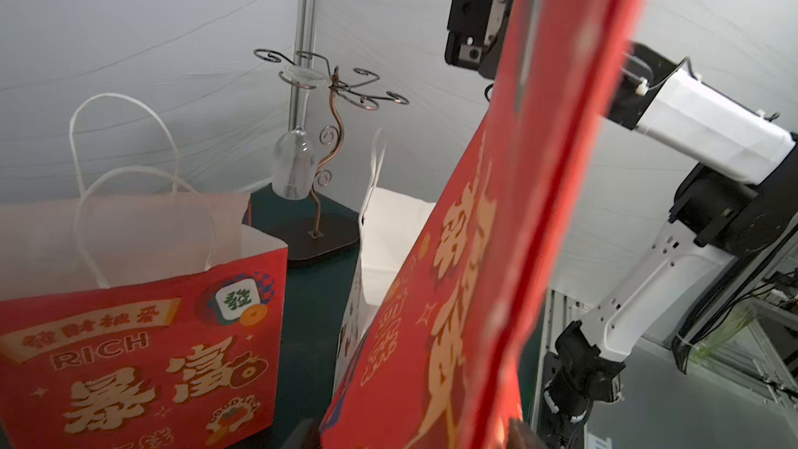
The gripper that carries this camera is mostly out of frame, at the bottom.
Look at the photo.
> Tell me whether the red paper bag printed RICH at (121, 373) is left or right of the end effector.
left
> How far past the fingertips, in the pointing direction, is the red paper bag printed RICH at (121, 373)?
~6.4 inches
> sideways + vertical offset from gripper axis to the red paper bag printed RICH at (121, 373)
9.6 inches to the left, 5.7 inches down
